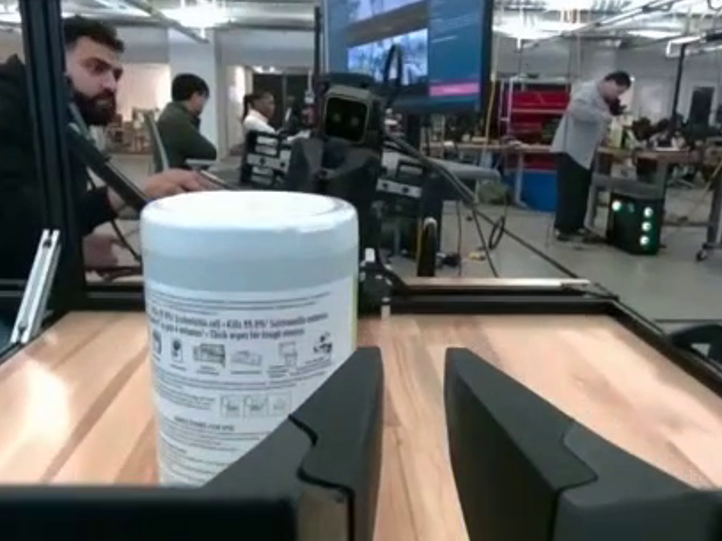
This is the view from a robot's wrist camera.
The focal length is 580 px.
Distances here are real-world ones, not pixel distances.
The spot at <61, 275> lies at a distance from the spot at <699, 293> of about three thousand nine hundred eighty millimetres.
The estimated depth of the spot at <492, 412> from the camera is seventy-six millimetres.
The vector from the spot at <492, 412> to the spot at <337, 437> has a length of twenty-one millimetres.
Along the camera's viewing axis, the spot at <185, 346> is two hundred forty millimetres out.
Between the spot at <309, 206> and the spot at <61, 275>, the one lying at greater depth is the spot at <61, 275>.
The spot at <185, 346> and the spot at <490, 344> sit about four hundred ninety-six millimetres from each other.
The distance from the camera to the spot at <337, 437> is seventy millimetres.
